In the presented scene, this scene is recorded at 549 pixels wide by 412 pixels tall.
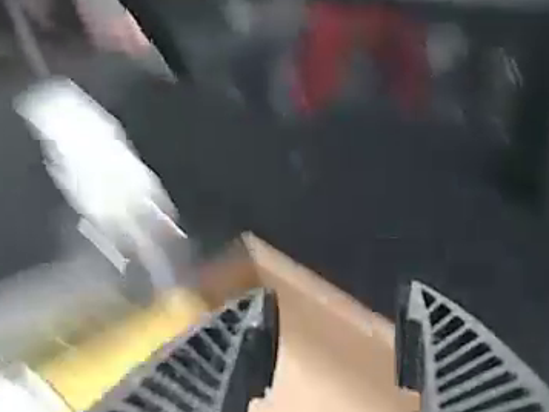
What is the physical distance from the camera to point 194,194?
1.810 ft

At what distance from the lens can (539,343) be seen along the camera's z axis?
1.404ft

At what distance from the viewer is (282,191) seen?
55.0cm

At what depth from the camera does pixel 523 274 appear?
18.51 inches

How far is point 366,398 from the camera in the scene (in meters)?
0.41

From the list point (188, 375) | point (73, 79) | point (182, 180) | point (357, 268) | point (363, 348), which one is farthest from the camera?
point (73, 79)

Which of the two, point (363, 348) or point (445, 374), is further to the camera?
point (363, 348)

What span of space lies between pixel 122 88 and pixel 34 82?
8.9 cm

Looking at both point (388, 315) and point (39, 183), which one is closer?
point (388, 315)

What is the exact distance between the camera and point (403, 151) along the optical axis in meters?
0.58

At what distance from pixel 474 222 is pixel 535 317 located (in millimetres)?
93

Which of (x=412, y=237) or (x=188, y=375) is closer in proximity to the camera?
(x=188, y=375)

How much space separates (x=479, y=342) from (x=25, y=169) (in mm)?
537

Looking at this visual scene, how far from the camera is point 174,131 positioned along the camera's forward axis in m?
0.62

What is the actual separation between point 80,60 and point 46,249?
0.872ft

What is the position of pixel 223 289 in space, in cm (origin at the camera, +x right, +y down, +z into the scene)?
(-3.2, 5.4, 45.6)

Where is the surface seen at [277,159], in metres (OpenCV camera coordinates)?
(0.003, -0.039, 0.580)

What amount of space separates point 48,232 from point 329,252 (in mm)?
208

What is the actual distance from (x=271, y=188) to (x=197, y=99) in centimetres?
14.8

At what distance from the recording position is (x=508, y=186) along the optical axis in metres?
0.54

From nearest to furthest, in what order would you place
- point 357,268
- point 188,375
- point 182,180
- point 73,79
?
point 188,375 → point 357,268 → point 182,180 → point 73,79

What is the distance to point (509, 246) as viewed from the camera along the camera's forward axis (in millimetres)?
489

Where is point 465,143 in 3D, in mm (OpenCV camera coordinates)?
(162, -53, 580)
